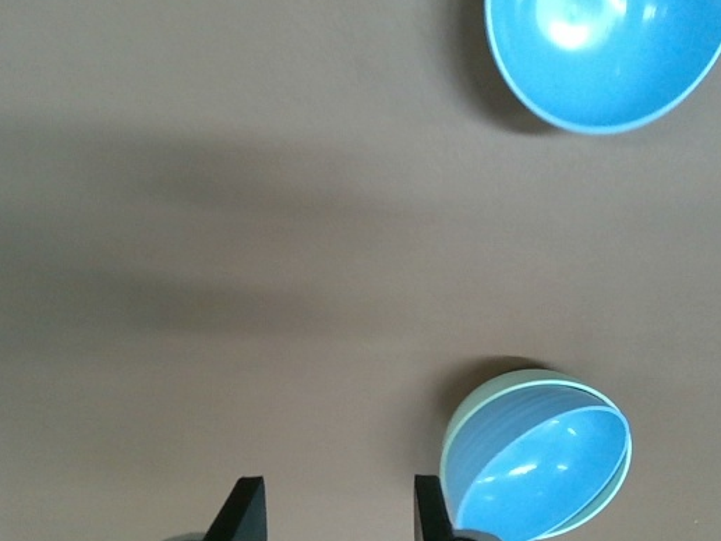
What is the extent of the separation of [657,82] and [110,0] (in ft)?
1.044

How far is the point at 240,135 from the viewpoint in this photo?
0.344m

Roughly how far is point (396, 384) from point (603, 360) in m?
0.159

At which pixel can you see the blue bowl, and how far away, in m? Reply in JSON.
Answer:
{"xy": [547, 471], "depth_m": 0.384}

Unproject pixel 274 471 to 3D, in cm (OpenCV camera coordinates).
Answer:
(-6.8, 16.0, 42.1)

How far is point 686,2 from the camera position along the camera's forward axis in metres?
0.305

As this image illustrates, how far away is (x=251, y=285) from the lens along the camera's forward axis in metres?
0.374

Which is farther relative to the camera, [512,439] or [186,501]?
[186,501]

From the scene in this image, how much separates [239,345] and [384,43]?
0.222 metres

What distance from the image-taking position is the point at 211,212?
0.358m

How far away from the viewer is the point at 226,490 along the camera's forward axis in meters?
0.424

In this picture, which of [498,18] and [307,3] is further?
[307,3]

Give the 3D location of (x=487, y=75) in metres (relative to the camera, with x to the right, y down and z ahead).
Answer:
(0.079, -0.120, 0.340)

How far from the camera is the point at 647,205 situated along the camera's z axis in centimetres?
36.9

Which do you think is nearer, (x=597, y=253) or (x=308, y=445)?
(x=597, y=253)

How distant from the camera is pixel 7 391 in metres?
0.389

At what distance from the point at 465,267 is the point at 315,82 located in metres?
0.156

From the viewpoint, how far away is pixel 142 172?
1.142ft
